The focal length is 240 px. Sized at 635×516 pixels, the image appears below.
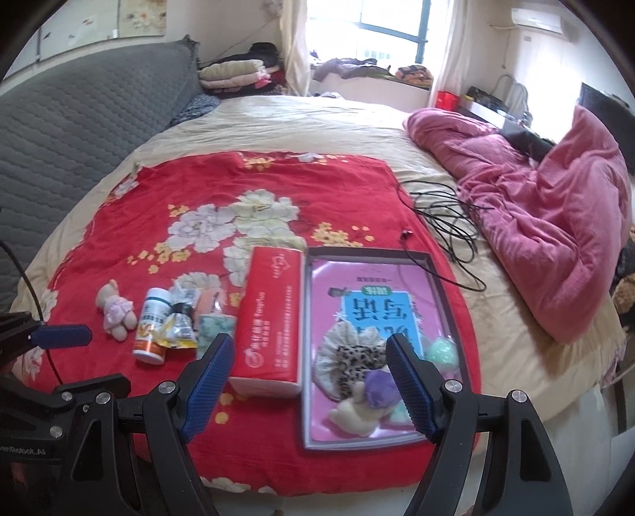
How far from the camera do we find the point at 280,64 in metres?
1.799

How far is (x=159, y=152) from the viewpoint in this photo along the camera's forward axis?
0.750 m

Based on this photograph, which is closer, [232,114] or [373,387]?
[373,387]

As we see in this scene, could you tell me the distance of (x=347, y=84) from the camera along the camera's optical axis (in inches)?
85.54

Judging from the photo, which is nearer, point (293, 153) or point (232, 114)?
point (293, 153)

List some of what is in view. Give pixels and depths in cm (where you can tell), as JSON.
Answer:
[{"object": "red tissue pack", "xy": [270, 318], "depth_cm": 26.1}, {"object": "tray", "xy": [308, 337]}]

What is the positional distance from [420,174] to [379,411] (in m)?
0.737

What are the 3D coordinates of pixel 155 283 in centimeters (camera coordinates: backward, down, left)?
(-37.2, 2.0, 27.8)

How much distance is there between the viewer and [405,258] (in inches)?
16.68

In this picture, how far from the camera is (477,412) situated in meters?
0.058

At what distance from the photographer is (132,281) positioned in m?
0.366

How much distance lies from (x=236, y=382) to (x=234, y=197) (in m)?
0.442

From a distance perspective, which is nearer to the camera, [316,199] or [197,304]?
[197,304]

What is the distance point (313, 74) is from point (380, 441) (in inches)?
118.61

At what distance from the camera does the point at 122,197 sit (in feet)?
1.794

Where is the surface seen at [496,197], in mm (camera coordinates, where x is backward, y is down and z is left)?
(-499, -200, -495)

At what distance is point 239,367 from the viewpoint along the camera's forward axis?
0.222 meters

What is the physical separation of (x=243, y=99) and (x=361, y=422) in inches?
72.92
